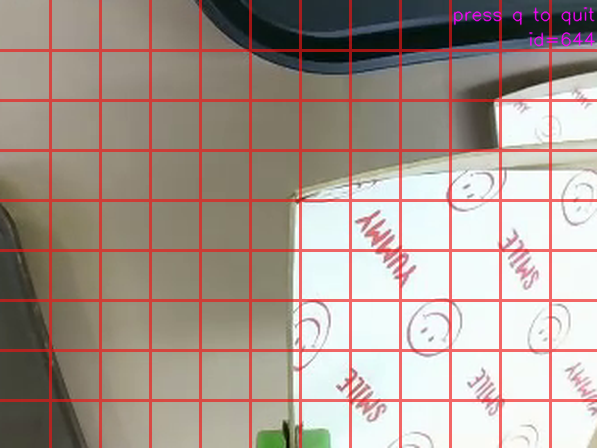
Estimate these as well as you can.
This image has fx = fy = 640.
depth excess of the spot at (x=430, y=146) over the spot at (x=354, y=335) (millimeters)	219
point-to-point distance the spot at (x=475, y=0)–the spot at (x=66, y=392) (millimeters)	337
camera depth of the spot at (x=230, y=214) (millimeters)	364
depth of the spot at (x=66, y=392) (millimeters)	368
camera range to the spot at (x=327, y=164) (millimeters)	363
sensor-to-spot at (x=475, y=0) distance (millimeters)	349
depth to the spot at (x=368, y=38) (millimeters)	341
